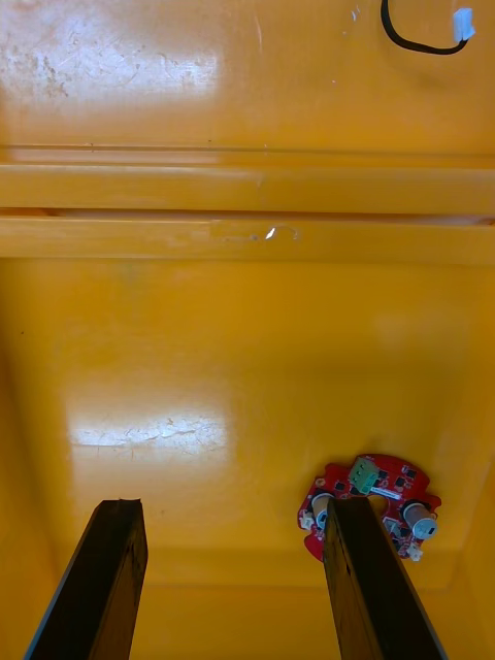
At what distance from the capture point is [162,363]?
0.23 meters

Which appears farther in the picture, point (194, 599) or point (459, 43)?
point (194, 599)

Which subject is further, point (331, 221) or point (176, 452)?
point (176, 452)

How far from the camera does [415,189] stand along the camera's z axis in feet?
0.45

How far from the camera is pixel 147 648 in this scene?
11.27 inches

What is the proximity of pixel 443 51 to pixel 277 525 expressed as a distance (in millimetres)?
289

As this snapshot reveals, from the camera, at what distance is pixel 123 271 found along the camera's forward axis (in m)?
0.21

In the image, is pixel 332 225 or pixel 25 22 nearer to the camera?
pixel 332 225

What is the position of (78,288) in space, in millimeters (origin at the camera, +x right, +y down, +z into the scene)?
(-86, -17, 218)

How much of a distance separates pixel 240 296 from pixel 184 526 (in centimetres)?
17.5

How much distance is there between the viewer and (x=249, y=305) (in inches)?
8.71

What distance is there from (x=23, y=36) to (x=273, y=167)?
0.439 feet

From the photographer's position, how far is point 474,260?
5.72 inches

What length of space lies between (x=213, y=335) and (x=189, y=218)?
0.10 metres

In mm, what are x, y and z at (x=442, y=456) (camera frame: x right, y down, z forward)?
(132, 88, 259)

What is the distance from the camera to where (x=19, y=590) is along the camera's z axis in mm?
270

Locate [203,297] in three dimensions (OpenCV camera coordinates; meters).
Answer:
(-0.018, -0.012, 0.220)

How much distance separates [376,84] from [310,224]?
0.300 ft

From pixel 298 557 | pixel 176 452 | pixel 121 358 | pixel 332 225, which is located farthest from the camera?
pixel 298 557

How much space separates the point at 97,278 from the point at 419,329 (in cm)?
17.9

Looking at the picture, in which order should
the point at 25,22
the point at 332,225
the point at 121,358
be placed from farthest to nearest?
the point at 121,358 → the point at 25,22 → the point at 332,225

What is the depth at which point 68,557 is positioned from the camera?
29.8 cm

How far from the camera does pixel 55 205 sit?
13.9 cm
